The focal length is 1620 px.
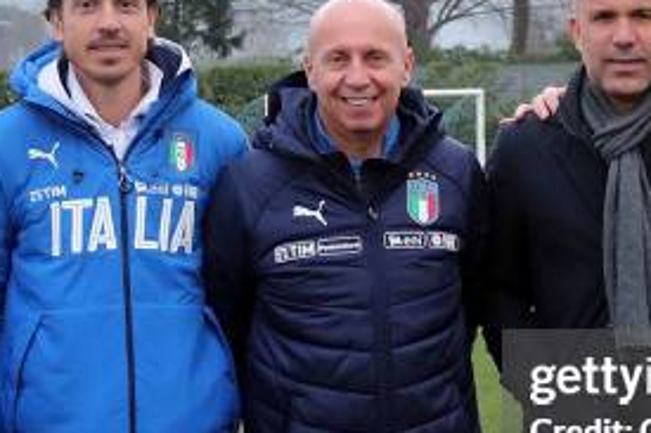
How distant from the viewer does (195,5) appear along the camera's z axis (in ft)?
114

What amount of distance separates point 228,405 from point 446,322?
51cm

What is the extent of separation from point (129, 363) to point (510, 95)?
26113 mm

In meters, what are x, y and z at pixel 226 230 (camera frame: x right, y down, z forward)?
(-0.21, 0.03, 3.50)

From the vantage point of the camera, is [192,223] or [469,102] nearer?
[192,223]

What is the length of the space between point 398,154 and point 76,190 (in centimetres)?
70

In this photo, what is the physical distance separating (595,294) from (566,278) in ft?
0.24

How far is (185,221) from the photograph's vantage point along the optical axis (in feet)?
11.6

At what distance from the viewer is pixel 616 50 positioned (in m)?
3.50

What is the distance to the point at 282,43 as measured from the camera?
3673 centimetres

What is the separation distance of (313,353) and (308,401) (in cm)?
10

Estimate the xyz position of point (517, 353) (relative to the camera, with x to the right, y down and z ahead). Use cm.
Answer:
(44, 31, 368)

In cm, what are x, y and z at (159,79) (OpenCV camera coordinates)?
(-37, -31, 367)

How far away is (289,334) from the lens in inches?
135

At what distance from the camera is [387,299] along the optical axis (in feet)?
11.1

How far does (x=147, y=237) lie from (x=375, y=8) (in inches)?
27.4

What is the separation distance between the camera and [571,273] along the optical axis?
354 cm

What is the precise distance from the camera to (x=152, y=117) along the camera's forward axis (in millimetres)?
3588

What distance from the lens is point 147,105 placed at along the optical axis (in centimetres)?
358

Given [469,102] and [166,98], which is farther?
[469,102]

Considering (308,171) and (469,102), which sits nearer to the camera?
(308,171)
